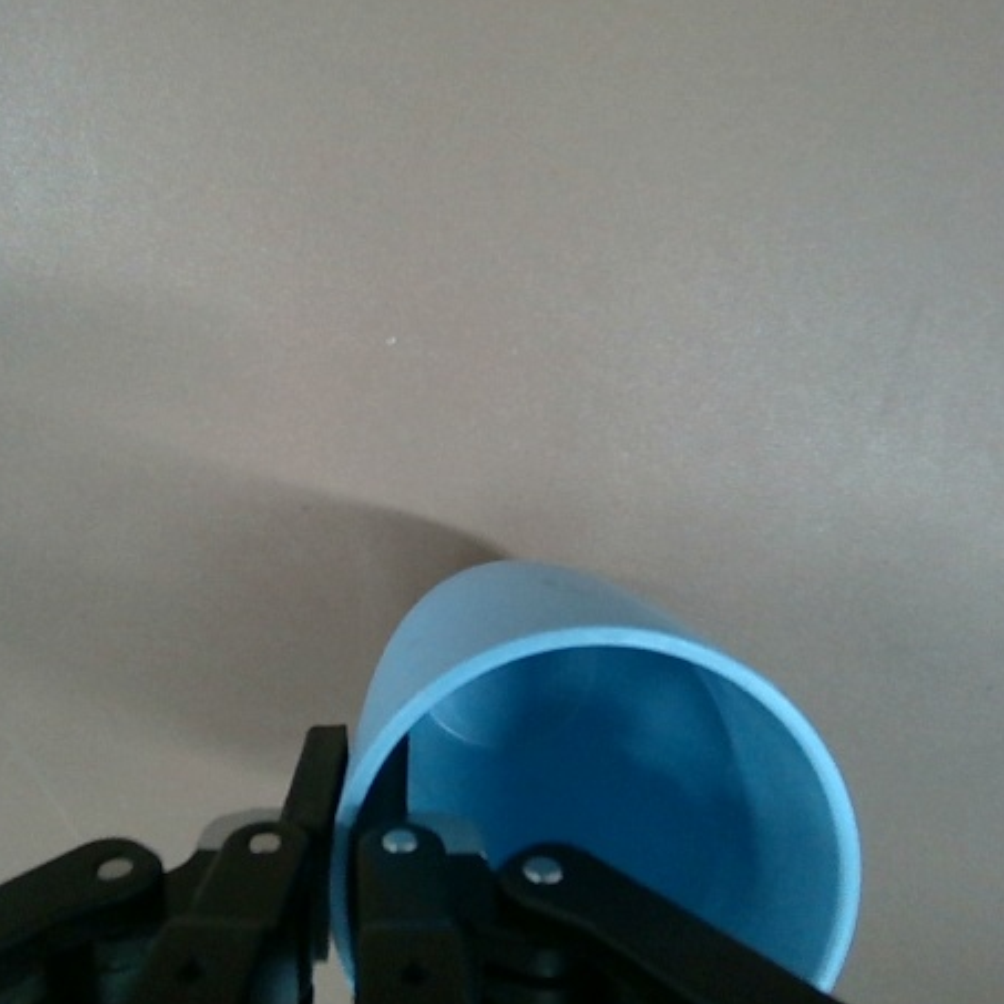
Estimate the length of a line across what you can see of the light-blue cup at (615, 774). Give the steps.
Real size ≈ 7.2 cm
Opposite edges: (351, 766), (843, 782)
Size in the image = √((843 - 351)² + (782 - 766)²) = 492 px
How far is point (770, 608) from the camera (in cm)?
22.5
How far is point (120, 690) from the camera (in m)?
0.227
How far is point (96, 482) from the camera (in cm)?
21.9
